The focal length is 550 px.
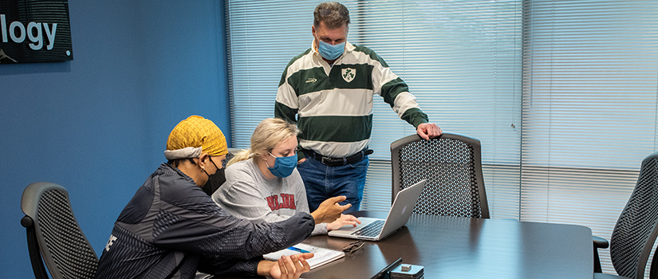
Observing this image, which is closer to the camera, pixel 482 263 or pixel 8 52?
pixel 482 263

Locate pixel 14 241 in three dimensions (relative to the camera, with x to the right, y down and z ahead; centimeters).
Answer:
(-156, 50, 272)

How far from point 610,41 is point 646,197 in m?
1.56

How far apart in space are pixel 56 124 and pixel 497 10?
2.72 meters

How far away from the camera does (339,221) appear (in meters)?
2.20

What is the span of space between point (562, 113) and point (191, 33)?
2592mm

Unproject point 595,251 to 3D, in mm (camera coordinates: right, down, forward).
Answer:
(1083, 455, 2227)

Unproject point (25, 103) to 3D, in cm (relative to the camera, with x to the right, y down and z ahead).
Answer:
(-152, -18, 274)

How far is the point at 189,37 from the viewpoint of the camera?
391 centimetres

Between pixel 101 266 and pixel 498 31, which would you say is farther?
pixel 498 31

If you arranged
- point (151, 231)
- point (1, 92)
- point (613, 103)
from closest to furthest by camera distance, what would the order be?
point (151, 231) → point (1, 92) → point (613, 103)

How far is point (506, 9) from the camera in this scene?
3506 mm

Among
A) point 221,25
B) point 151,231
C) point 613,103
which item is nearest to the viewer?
point 151,231

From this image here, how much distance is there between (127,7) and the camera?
3.36m

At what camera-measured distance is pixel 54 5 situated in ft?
9.37

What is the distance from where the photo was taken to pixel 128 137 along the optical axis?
3.41 meters

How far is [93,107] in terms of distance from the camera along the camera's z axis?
3135 mm

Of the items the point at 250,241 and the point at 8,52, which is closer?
the point at 250,241

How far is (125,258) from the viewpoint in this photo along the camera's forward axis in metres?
1.64

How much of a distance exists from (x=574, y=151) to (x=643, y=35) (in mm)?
801

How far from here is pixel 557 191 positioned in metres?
3.62

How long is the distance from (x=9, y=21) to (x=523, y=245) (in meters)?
2.52

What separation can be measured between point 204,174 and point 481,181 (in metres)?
1.40
